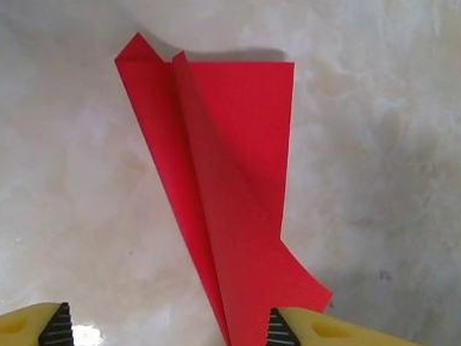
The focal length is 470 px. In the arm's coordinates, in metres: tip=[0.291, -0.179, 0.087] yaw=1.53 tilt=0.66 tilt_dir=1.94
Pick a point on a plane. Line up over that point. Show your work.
Plane: at (229, 165)
Going straight down, the gripper lands at: (39, 222)
Gap right in the picture: about 0.079 m
Gap up in the picture: about 0.010 m
Picture right, in the arm's axes = (cos(yaw), sin(yaw)) = (cos(1.53), sin(1.53)) = (0.041, 0.999)
Picture up, in the arm's axes = (-sin(yaw), cos(yaw)) = (-0.999, 0.041)
Move = gap right * picture right + gap up * picture up = 0.079 * (0.041, 0.999) + 0.010 * (-0.999, 0.041) = (-0.007, 0.079) m
Target = tip + move = (0.291, -0.179) + (-0.007, 0.079) = (0.284, -0.100) m
Length of the move = sqrt((-0.007)^2 + 0.079^2) = 0.079 m
Lined up to begin with (within 0.02 m)? 0.079 >= 0.02, so no
